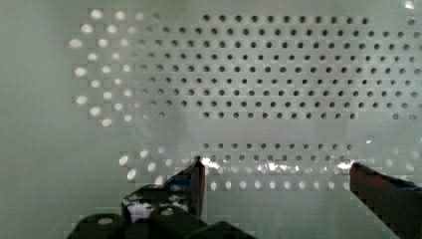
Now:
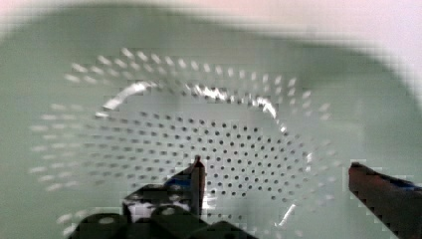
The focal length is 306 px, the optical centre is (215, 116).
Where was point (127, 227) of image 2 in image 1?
on the gripper
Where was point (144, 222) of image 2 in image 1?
on the gripper
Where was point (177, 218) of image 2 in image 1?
on the gripper
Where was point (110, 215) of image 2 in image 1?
on the gripper
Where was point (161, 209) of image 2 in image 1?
on the gripper
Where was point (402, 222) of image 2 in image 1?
on the gripper
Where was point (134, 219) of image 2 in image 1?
on the gripper
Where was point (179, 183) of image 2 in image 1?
on the gripper
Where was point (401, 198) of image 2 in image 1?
on the gripper
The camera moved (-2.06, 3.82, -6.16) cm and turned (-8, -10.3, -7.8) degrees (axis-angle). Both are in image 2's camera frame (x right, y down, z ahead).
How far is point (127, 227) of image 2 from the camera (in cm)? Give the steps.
Same point in image 1: it moves with the camera, so can't triangulate
Estimated depth ≈ 9.6 cm
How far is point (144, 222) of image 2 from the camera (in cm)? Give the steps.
Same point in image 1: it moves with the camera, so can't triangulate
Estimated depth ≈ 10.6 cm
